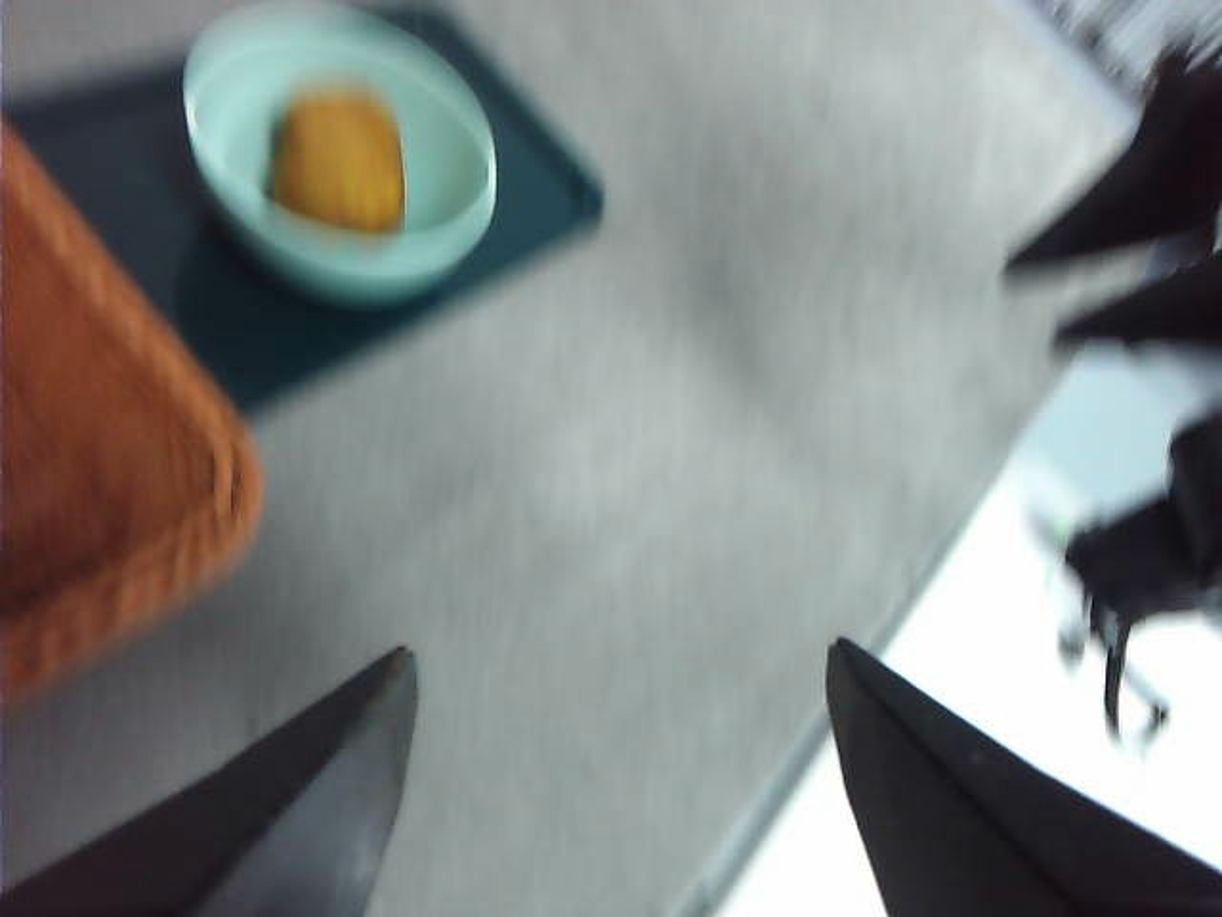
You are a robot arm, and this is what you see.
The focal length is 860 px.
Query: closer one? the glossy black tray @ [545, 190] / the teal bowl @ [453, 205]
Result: teal bowl
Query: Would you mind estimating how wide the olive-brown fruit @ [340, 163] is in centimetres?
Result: 5.1
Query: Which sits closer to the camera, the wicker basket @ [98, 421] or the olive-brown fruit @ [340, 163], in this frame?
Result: wicker basket
